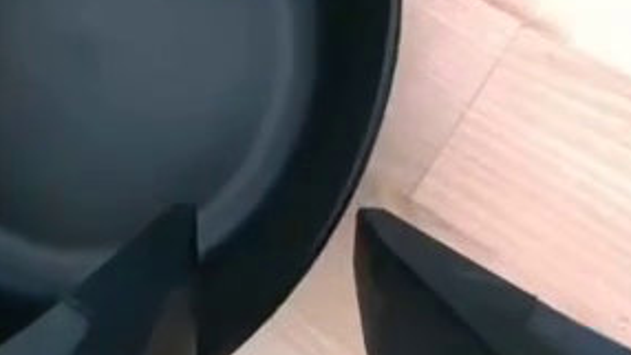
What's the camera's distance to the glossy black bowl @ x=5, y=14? It's roughly 18.0 cm from the lens.
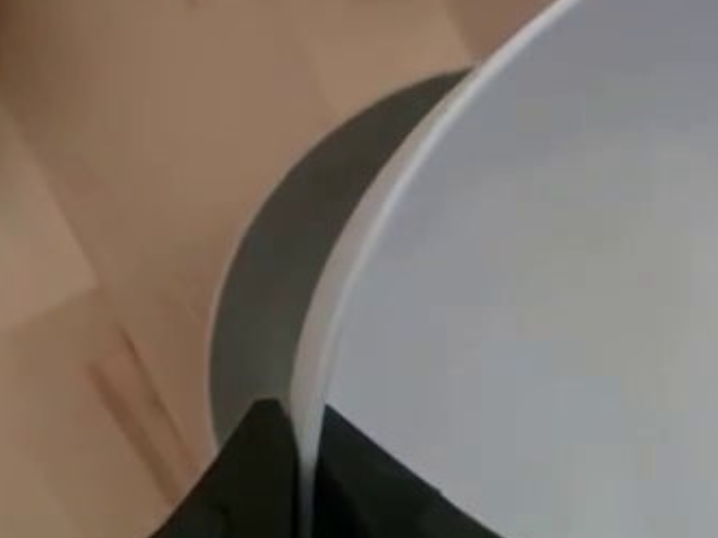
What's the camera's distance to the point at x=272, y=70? It's roughly 22.9 cm from the lens.
